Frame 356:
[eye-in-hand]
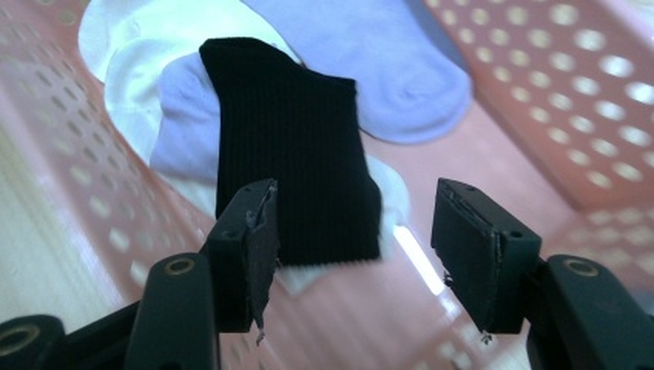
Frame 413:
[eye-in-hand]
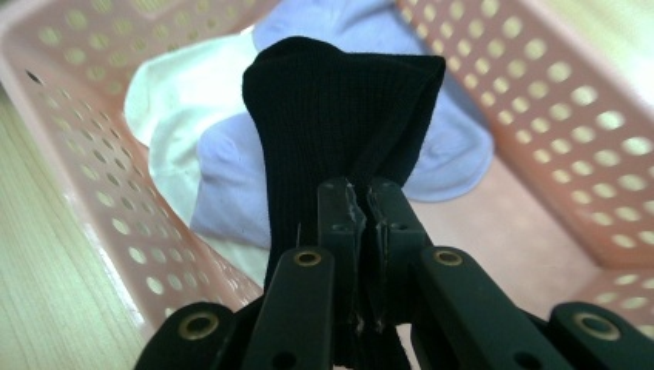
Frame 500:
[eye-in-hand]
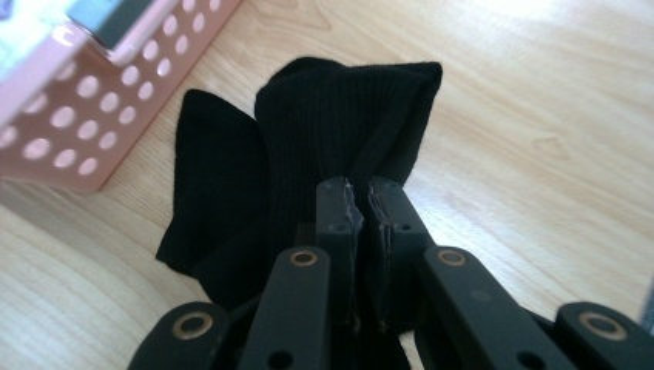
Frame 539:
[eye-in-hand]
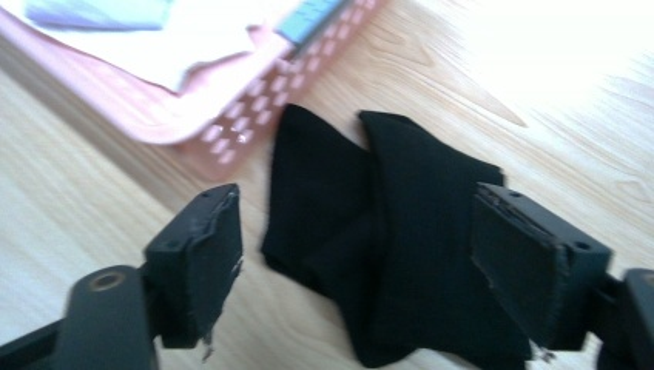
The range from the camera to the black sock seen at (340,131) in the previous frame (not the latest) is 112 mm.
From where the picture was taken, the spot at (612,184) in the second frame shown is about 163 mm away.
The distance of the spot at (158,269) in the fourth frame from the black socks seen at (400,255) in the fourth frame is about 149 mm.
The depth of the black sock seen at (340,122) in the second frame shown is 110 mm.
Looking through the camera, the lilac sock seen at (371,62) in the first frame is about 205 mm away.
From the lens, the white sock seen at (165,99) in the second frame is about 219 mm away.
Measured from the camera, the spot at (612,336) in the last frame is 60 mm away.
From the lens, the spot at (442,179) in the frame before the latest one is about 187 mm away.
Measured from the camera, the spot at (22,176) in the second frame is 224 mm away.
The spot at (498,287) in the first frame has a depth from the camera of 72 mm.
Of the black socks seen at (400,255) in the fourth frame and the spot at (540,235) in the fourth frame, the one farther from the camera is the black socks seen at (400,255) in the fourth frame.
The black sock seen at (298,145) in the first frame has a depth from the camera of 183 mm.
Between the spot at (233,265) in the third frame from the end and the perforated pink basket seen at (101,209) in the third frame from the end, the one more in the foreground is the perforated pink basket seen at (101,209) in the third frame from the end.
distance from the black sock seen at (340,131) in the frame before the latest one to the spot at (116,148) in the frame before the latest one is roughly 124 mm
